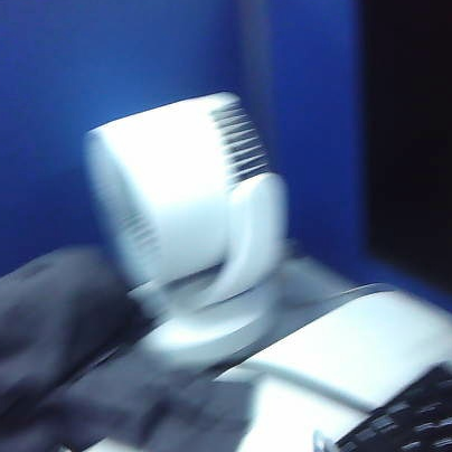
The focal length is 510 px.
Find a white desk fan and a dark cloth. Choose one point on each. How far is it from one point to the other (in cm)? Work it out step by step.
White desk fan: at (189, 194), depth ~ 52.3 cm
Dark cloth: at (20, 369), depth ~ 47.1 cm
Offset in the image plane ~ 22.6 cm
Depth offset = 52.3 - 47.1 = 5.2 cm
Straight-line distance = sqrt(offset in the image plane**2 + depth offset**2) = sqrt(22.6**2 + 5.2**2) = 23.2 cm
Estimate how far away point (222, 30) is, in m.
0.692
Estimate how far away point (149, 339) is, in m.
0.612
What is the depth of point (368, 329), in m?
0.576
